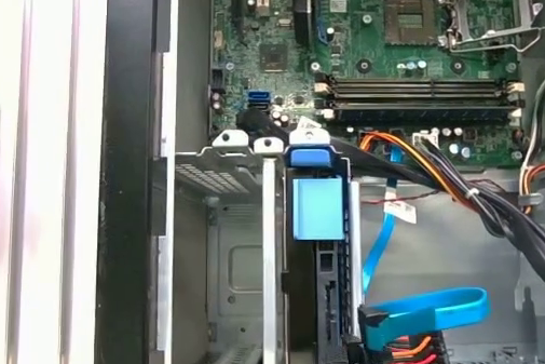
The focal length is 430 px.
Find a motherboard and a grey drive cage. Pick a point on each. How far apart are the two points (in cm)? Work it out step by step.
Motherboard: pixel (418, 35), depth ≈ 34.1 cm
Grey drive cage: pixel (228, 263), depth ≈ 33.1 cm
Difference across the image ≈ 23.4 cm
Depth difference = 34.1 - 33.1 = 1.0 cm
Total distance = sqrt(difference across the image^2 + depth difference^2) = sqrt(23.4^2 + 1.0^2) = 23.4 cm
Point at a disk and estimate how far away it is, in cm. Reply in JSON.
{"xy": [328, 294], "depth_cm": 18.5}
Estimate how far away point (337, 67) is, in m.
0.336
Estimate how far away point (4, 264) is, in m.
0.329
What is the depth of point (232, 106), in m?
0.328
